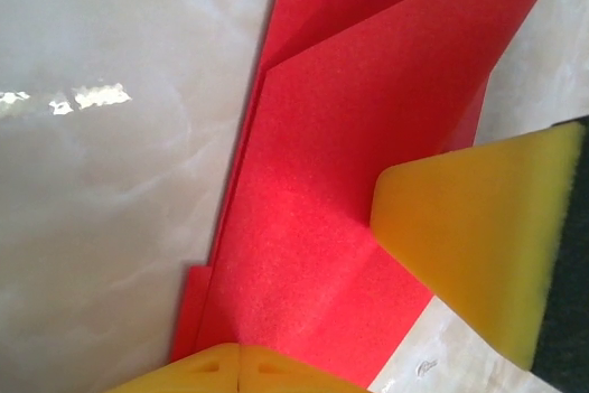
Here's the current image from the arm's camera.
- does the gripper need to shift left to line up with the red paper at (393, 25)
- no
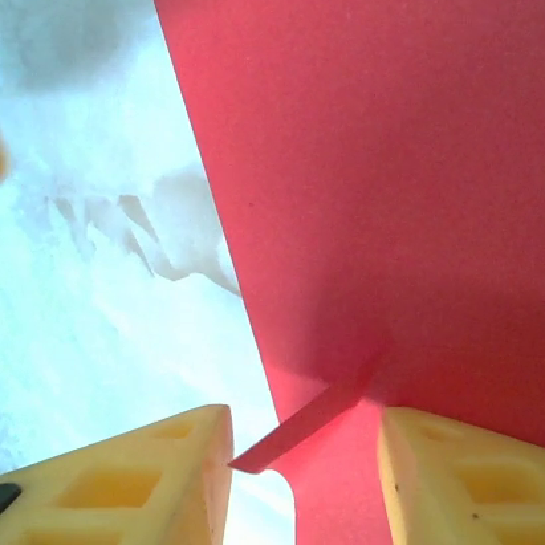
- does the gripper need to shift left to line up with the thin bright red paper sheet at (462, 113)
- no
